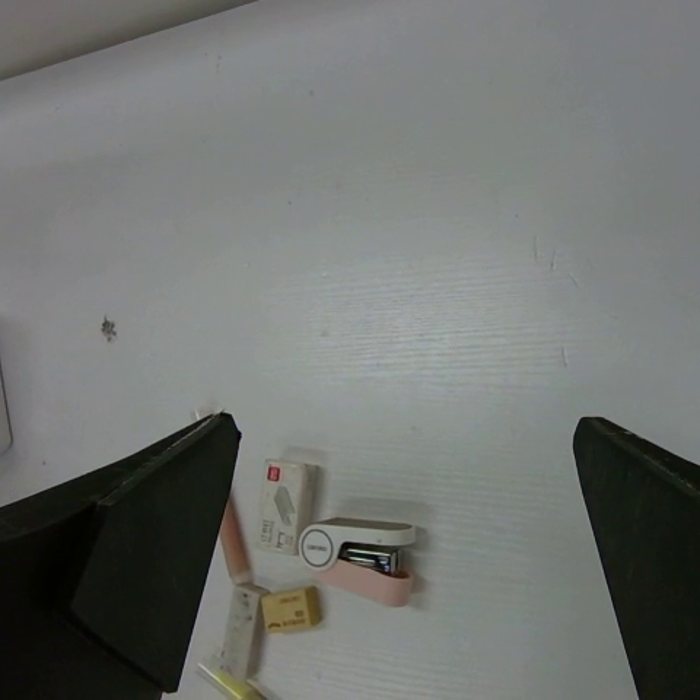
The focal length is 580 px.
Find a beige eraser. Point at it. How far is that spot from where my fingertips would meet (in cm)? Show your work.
Where the fingertips would meet: pixel (401, 428), depth: about 14.9 cm
Beige eraser: pixel (288, 611), depth: about 33.9 cm
Ahead = object depth - fingertip depth = 33.9 - 14.9 = 19.0 cm
Right of the fingertips: about -6.7 cm
Down from the fingertips: about 13.6 cm
Straight-line distance = sqrt(ahead^2 + right^2 + down^2) = sqrt(19.0^2 + (-6.7)^2 + 13.6^2) = 24.3 cm
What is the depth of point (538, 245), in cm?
32.6
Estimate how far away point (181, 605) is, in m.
0.114
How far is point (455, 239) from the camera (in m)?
0.347
